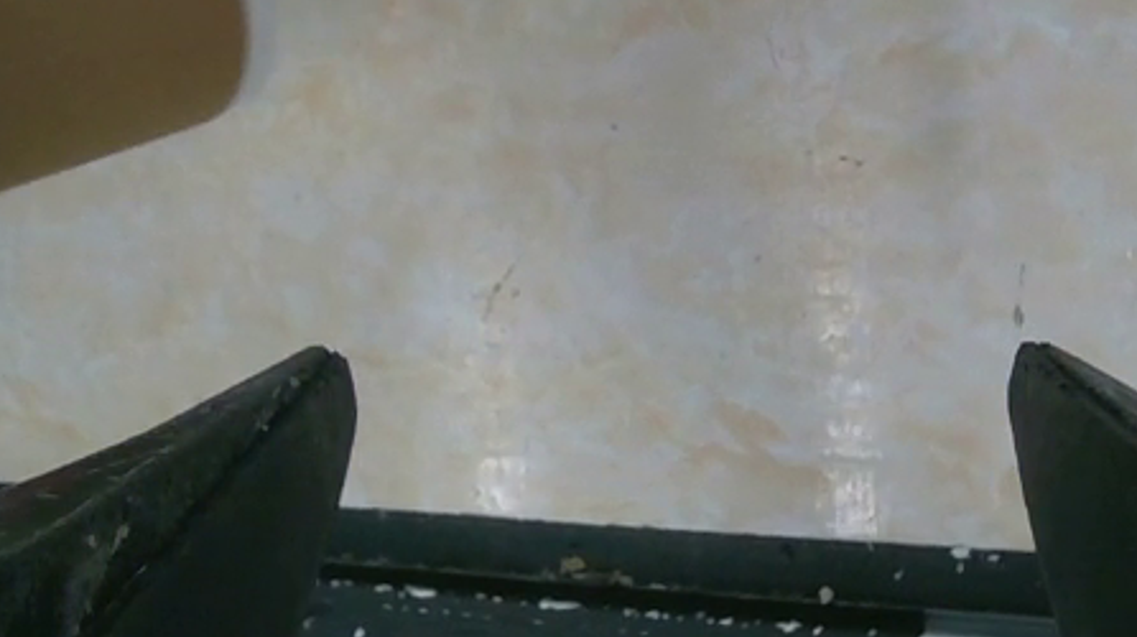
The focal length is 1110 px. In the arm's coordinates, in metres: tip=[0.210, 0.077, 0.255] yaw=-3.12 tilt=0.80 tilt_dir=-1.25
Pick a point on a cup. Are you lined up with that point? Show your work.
Cup: at (29, 42)
Where the gripper would land if lowered straight down: (898, 195)
Gap right in the picture ≈ -0.170 m
Gap up in the picture ≈ 0.045 m
Picture right, in the arm's axes = (cos(yaw), sin(yaw)) = (cos(-3.12), sin(-3.12)) = (-1.000, -0.022)
Picture up, in the arm's axes = (-sin(yaw), cos(yaw)) = (0.022, -1.000)
Move = gap right × picture right + gap up × picture up = -0.170 × (-1.000, -0.022) + 0.045 × (0.022, -1.000) = (0.171, -0.041) m
Goal = tip + move = (0.210, 0.077) + (0.171, -0.041) = (0.381, 0.036) m
Distance to move = √(0.171² + (-0.041)²) = 0.176 m
Lined up (within 0.02 m)? 0.176 ≥ 0.02, so no
